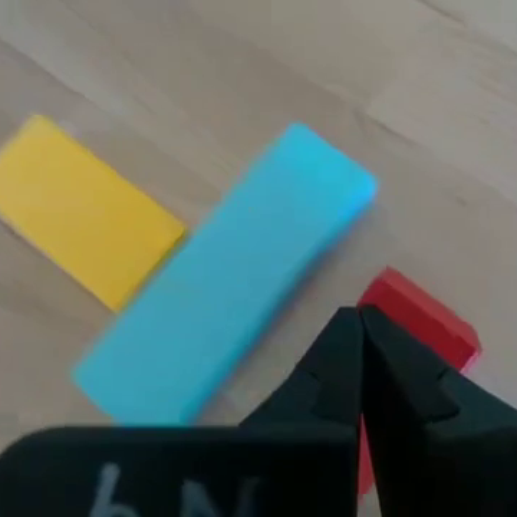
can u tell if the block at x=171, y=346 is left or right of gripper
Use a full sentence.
The side of the gripper that the block at x=171, y=346 is on is the left.
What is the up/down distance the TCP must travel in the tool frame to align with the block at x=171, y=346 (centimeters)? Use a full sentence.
In gripper coordinates, the vertical delta from the gripper's pointing axis to the block at x=171, y=346 is 0.3 cm down.
